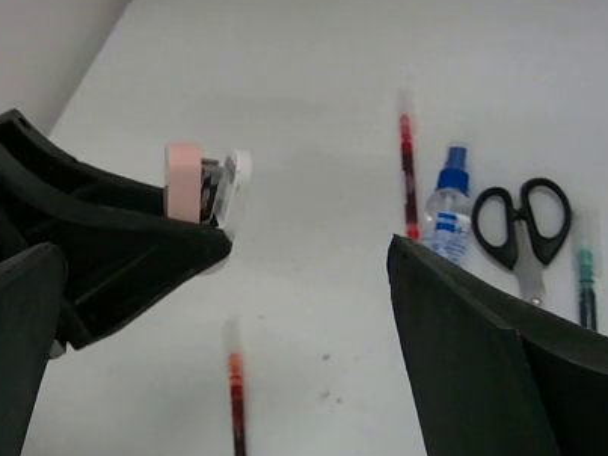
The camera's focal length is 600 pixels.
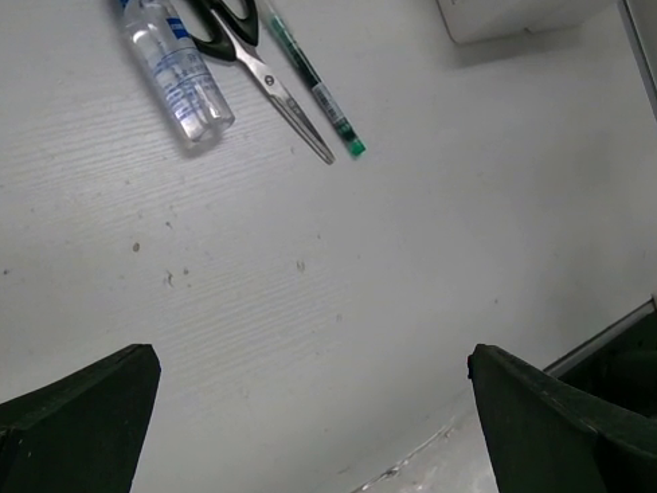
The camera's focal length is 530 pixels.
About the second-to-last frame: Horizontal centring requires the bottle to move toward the left.
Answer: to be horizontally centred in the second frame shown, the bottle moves right.
